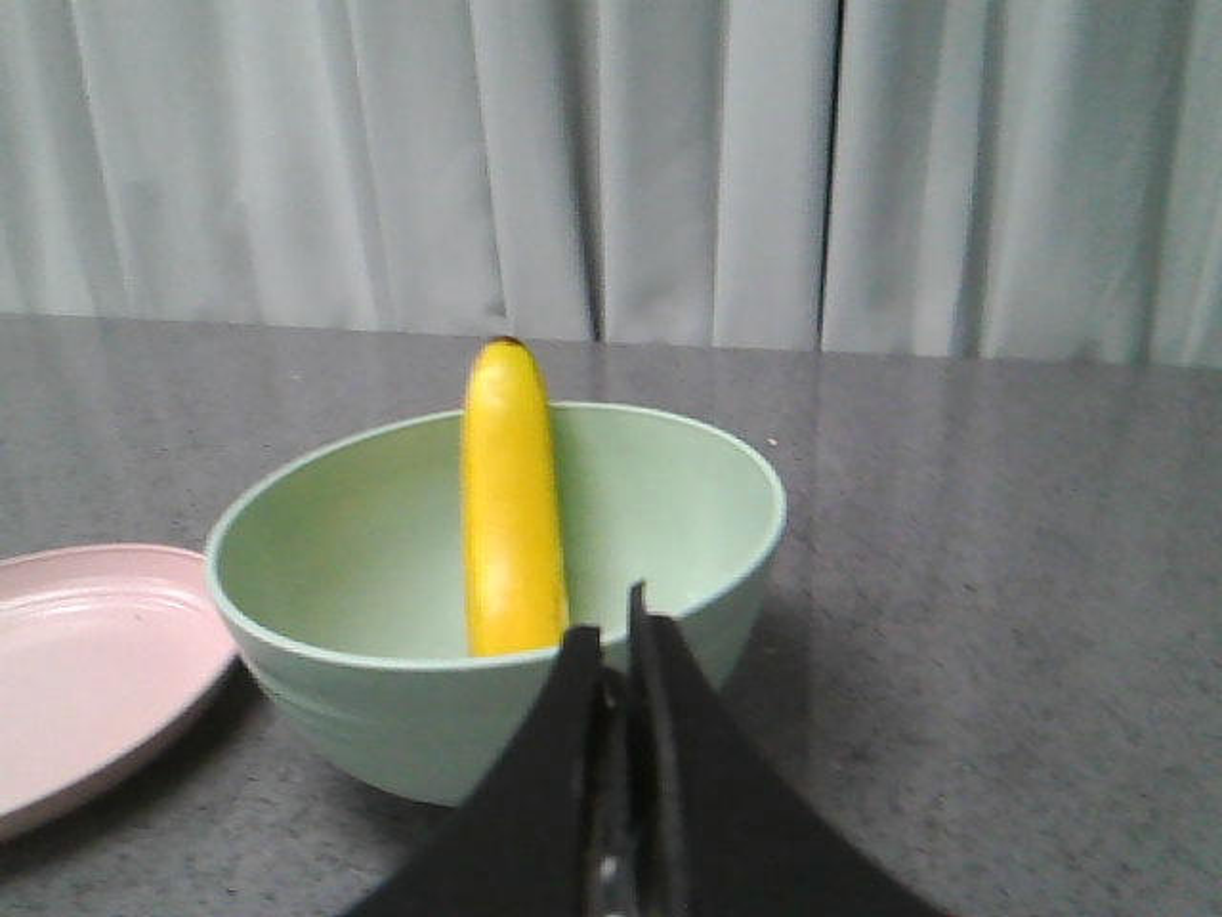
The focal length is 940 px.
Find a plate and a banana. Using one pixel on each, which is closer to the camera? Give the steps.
Plate: pixel (117, 648), depth ~ 42.9 cm
Banana: pixel (510, 507), depth ~ 37.5 cm
Compare the depths: 37.5 < 42.9
Answer: banana
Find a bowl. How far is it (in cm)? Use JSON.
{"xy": [337, 554], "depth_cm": 39.1}
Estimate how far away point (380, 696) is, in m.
0.257
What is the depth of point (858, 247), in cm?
75.2
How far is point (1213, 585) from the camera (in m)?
0.442
